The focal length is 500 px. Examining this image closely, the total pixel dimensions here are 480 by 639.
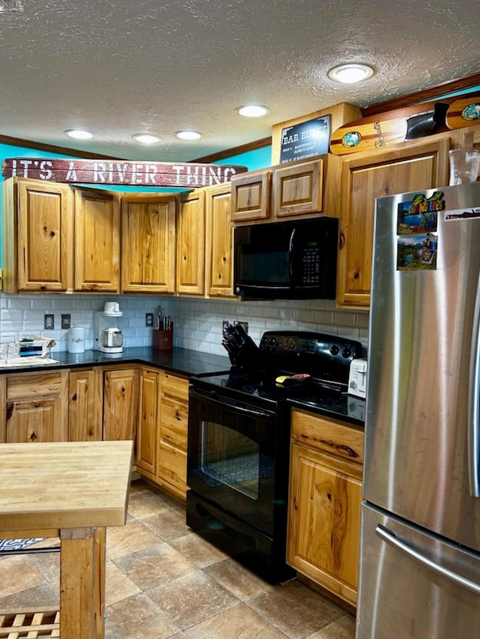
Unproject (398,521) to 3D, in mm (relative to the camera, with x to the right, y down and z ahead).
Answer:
(558, 710, 1762)

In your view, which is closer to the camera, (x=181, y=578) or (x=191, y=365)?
(x=181, y=578)

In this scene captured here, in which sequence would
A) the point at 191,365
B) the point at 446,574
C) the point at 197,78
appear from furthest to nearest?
the point at 191,365, the point at 197,78, the point at 446,574

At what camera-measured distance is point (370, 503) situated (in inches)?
74.2

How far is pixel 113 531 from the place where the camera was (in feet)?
9.73

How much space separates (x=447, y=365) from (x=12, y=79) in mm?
2341

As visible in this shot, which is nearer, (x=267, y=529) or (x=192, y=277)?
(x=267, y=529)

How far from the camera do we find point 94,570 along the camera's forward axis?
1.52 meters

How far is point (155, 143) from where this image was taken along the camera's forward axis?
3512 mm

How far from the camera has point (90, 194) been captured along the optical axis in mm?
3522

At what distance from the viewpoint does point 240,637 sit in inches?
82.6

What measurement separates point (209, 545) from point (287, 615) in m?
0.70

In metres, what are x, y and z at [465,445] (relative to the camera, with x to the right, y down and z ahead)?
(0.69, 0.39, 1.53)

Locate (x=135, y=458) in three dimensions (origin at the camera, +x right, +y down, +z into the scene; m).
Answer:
(-0.76, 1.00, 3.61)

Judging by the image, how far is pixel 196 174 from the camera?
341cm

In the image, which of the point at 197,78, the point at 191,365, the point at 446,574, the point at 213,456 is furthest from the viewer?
the point at 191,365

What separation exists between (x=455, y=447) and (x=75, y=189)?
2.94 m

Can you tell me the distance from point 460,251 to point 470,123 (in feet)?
2.55

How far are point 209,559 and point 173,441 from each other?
0.78 metres

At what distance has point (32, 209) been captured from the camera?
330cm

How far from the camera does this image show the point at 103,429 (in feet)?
11.4

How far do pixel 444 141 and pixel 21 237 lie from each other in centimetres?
259

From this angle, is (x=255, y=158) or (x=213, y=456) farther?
(x=255, y=158)
